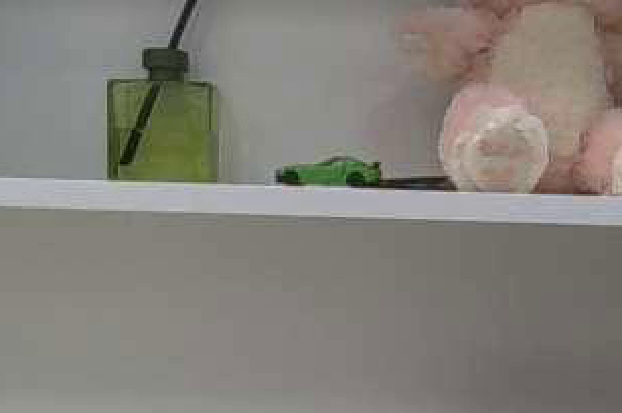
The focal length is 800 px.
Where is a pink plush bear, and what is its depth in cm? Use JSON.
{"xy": [543, 47], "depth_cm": 62.0}
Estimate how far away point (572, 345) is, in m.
0.76
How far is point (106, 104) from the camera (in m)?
0.72
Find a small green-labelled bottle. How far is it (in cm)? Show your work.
Pixel: (165, 112)
Endpoints: (108, 114), (215, 114)
Size in pixels = 215 - 108 = 107 px
Actual size: about 9.3 cm
Distance from the camera = focal length * actual size / size in pixels = 800 * 9.3 / 107 = 69.5 cm
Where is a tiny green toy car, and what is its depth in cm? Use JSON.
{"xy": [341, 169], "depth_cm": 60.0}
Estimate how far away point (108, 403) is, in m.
0.75
